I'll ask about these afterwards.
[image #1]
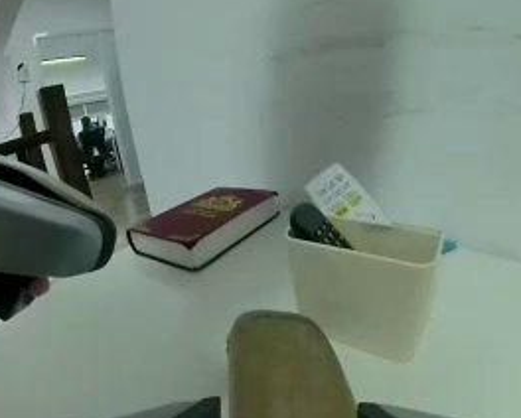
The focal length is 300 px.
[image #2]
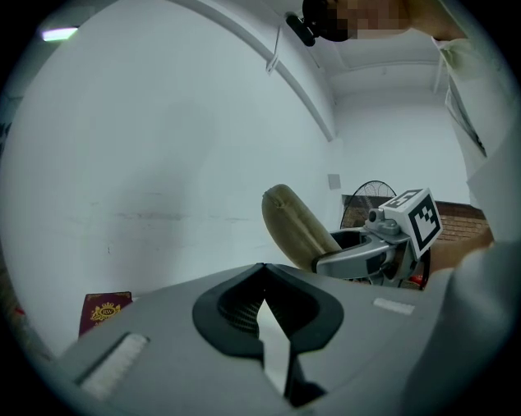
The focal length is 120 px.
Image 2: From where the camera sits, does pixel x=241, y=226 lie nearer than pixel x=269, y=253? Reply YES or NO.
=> YES.
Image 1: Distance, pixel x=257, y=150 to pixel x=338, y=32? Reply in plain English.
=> roughly 252 mm
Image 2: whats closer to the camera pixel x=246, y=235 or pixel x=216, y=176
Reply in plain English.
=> Going with pixel x=216, y=176.
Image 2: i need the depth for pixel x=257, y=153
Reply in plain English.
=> Roughly 552 mm from the viewpoint.
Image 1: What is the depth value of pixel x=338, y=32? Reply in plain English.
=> Depth: 402 mm.
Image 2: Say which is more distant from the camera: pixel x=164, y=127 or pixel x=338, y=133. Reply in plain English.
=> Probably pixel x=338, y=133.
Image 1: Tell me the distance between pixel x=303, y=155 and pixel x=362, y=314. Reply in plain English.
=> About 344 mm, straight-line.
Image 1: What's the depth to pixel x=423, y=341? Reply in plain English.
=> Around 227 mm.
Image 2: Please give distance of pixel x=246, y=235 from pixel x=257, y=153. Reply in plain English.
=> About 386 mm apart.
